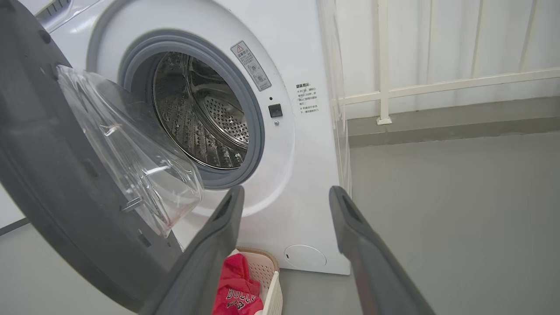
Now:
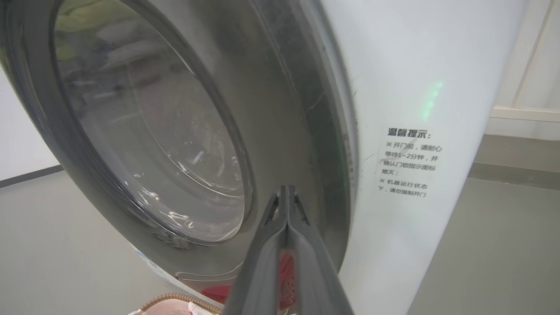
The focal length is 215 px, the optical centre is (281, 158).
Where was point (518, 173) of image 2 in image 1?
[448, 123]
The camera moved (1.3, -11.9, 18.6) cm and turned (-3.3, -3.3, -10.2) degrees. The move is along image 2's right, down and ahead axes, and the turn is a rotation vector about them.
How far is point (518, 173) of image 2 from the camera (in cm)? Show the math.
In image 1: (448, 123)
Lens distortion: too large to triangulate
Depth by eye: about 66.7 cm
